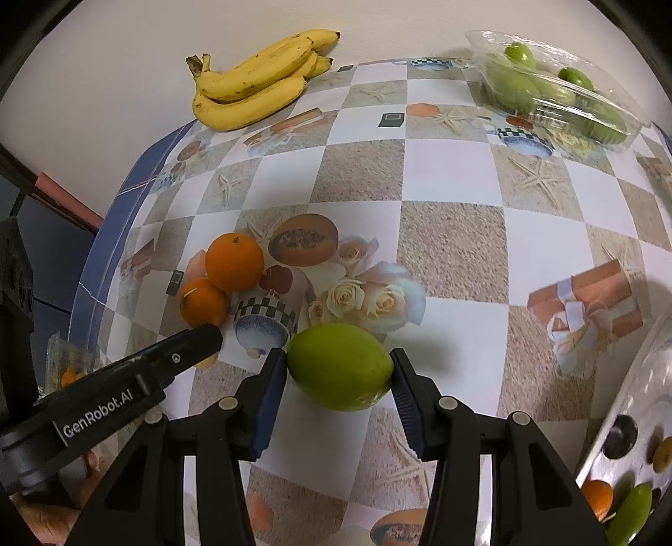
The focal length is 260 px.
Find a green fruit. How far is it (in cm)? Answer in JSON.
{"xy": [339, 364], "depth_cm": 9.7}
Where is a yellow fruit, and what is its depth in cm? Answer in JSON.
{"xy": [232, 116], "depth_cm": 25.2}
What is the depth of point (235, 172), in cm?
22.9
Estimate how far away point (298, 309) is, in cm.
15.8
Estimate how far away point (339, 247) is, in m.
0.16
